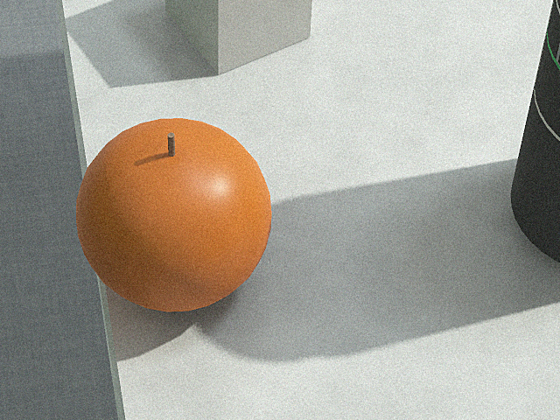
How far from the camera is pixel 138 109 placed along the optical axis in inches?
25.77

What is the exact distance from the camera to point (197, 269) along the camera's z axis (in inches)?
21.37

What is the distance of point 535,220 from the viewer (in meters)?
0.596

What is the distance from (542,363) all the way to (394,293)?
0.210 feet

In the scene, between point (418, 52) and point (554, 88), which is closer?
point (554, 88)

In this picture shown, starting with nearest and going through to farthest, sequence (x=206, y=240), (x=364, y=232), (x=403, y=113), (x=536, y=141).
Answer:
(x=206, y=240) → (x=536, y=141) → (x=364, y=232) → (x=403, y=113)

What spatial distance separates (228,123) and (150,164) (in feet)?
0.368

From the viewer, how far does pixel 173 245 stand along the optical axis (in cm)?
53.7

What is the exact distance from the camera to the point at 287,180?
0.631m

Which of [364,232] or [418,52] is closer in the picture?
[364,232]

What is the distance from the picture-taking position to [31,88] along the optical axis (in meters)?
1.507

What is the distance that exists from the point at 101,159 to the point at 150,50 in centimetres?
13.4

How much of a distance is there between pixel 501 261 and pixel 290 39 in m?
0.149

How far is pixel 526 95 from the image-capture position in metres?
0.667

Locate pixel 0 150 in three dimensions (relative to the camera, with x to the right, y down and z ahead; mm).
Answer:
(-271, -58, 1452)

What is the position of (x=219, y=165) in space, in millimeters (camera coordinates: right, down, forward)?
(-22, -16, 547)

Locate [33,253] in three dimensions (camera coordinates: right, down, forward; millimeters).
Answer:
(-225, 40, 1372)

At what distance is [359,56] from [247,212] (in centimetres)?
15.6

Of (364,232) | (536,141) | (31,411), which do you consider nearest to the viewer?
(536,141)

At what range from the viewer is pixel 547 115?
55.9 cm

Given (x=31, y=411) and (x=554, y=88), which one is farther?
(x=31, y=411)

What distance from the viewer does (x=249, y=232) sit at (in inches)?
21.65

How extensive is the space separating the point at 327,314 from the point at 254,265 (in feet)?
0.138
